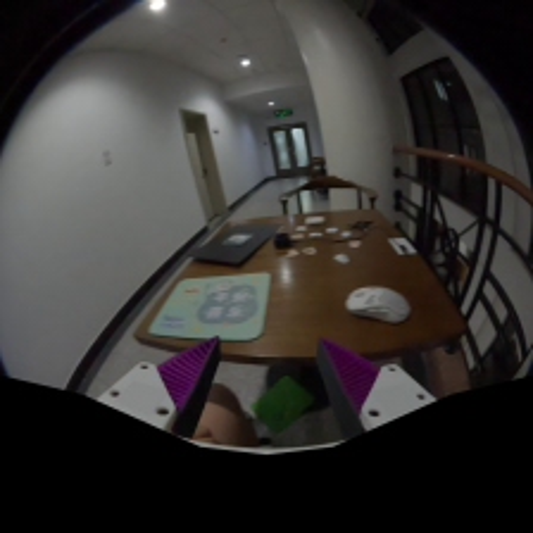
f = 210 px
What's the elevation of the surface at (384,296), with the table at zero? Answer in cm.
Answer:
Relative to the table, the height of the surface at (384,296) is 3.8cm.
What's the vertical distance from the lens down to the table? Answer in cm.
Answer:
The lens's height over the table is 28.6cm.
